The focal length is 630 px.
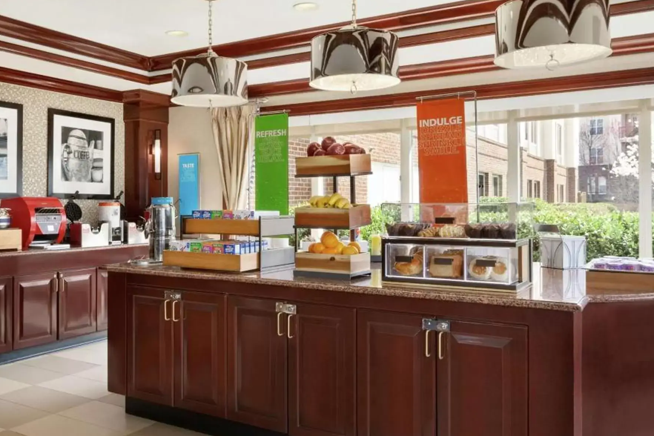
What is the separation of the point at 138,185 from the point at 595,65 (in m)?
5.18

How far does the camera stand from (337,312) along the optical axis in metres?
3.33

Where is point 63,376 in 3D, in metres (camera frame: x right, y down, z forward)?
(-2.22, 1.34, 5.09)

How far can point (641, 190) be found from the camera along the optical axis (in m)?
6.18

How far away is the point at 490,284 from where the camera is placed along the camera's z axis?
3048mm

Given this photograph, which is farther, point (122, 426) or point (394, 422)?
point (122, 426)

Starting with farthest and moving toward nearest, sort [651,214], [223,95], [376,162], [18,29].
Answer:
[376,162], [651,214], [18,29], [223,95]

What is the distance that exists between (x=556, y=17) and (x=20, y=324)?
5.01 meters

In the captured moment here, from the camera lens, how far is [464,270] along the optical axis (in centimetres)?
312

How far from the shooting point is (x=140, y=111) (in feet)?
25.0

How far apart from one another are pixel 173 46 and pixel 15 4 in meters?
1.64

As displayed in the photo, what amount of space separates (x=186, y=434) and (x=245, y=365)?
0.68 metres

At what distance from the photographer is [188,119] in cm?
798

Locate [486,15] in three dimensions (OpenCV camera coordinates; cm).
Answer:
(120, -154, 496)

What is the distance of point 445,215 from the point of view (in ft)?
10.8

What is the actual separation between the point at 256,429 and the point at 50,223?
3.45 meters

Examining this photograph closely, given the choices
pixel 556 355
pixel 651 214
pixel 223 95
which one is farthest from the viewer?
pixel 651 214

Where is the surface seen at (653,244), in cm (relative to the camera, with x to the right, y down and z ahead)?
(309, 25, 625)

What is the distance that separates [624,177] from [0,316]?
19.5 feet

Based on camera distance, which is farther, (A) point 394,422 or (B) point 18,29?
(B) point 18,29

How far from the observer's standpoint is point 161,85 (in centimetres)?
727

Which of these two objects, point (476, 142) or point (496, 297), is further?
point (476, 142)

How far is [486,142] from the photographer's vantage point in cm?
673
